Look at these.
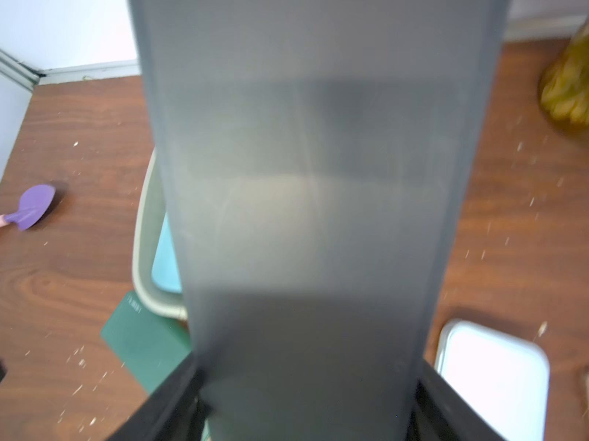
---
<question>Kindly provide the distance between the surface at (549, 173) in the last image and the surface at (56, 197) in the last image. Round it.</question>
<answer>I'd say 30 inches.</answer>
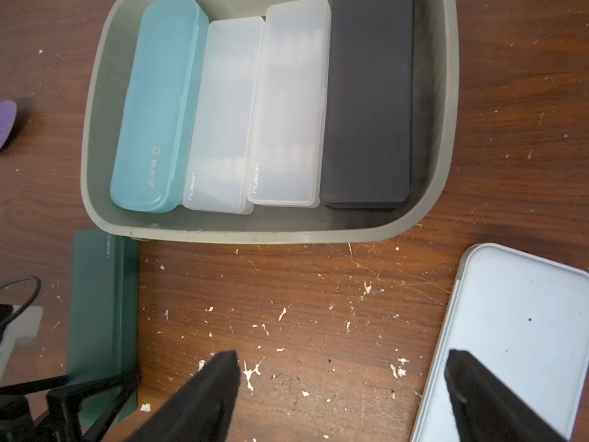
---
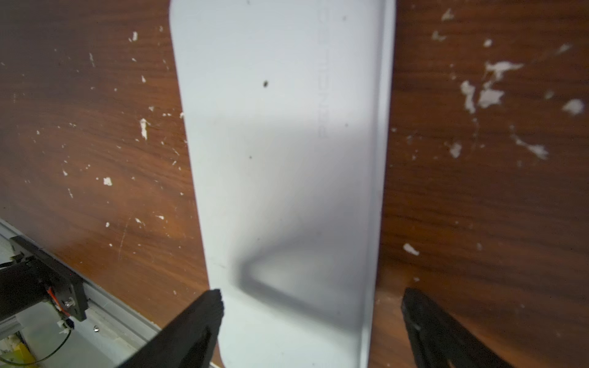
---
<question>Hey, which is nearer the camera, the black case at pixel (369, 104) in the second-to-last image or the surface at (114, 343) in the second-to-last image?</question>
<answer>The black case at pixel (369, 104) in the second-to-last image is the nearer one.</answer>
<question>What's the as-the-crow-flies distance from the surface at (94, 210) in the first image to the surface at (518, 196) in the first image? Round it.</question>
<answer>25 inches or so.</answer>
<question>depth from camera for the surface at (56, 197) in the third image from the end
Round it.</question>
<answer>I'd estimate 17 inches.</answer>
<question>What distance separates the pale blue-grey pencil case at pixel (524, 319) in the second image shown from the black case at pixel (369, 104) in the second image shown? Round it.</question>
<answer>~7 inches</answer>
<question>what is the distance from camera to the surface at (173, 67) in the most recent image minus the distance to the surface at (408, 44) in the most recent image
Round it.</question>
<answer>Estimated 2 inches.</answer>
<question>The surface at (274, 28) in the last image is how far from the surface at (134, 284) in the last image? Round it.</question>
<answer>Close to 10 inches.</answer>
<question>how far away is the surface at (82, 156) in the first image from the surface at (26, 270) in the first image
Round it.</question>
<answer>Around 8 inches.</answer>
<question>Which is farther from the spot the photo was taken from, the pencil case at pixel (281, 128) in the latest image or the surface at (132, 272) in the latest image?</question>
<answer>Farther: the surface at (132, 272) in the latest image</answer>
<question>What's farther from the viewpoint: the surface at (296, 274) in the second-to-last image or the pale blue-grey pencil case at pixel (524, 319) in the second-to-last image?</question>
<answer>Farther: the surface at (296, 274) in the second-to-last image</answer>
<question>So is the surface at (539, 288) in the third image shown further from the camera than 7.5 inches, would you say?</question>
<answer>No</answer>
